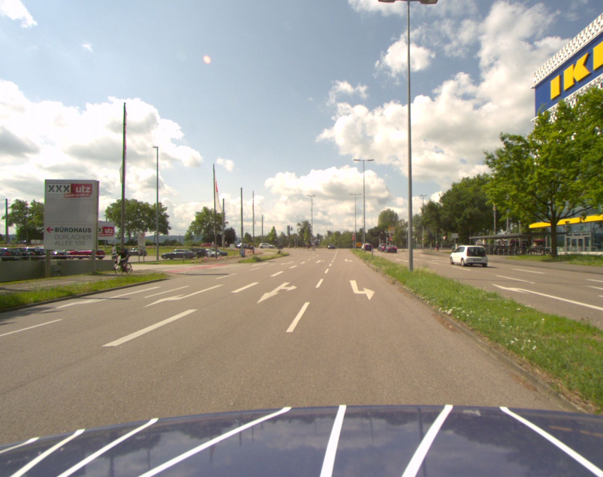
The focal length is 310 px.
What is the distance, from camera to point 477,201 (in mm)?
44692

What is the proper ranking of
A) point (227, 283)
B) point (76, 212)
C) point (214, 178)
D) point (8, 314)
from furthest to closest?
point (214, 178), point (76, 212), point (227, 283), point (8, 314)

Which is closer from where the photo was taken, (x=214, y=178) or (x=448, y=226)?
(x=214, y=178)

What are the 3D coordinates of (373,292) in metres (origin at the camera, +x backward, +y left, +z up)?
(-10.58, -2.57, -1.85)

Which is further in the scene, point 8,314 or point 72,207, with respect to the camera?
point 72,207

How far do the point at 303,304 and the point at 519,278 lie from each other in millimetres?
10991

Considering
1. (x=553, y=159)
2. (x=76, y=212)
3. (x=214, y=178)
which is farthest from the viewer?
(x=214, y=178)

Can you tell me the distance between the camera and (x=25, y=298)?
11600 mm

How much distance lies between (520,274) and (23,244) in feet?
331

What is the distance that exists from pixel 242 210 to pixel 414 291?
39530mm

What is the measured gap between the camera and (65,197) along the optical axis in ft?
68.8

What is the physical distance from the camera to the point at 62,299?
39.2 feet

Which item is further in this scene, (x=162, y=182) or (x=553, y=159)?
(x=162, y=182)

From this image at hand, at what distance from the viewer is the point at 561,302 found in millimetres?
7646

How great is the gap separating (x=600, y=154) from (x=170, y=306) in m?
22.2

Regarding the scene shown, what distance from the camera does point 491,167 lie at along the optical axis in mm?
29481

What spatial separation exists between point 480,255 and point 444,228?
35224mm

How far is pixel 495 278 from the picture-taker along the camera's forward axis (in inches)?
519

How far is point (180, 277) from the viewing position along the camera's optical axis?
65.5ft

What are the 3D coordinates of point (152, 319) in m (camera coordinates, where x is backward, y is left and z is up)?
(-8.33, 3.60, -2.03)

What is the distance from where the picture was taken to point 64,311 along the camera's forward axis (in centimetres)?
1035

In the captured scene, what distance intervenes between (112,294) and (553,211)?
1318 inches

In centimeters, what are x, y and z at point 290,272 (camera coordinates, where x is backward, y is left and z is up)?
(-2056, 54, -218)
